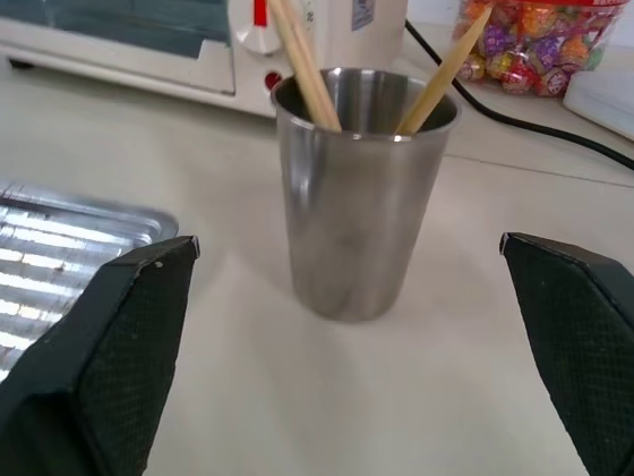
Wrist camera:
In this photo, of the spot at pixel x=543, y=263 and the cup at x=358, y=197, the one closer to the camera is the spot at pixel x=543, y=263.
The spot at pixel x=322, y=291 lies at roughly 0.185 m from the camera.
The picture puts the spot at pixel x=380, y=50 at a depth of 0.336 m.
The spot at pixel x=356, y=85 has a depth from the camera of 0.183 m.
The spot at pixel x=534, y=81 lies at roughly 0.395 m from the camera.
The camera sees the spot at pixel x=176, y=218 at a depth of 0.248 m.
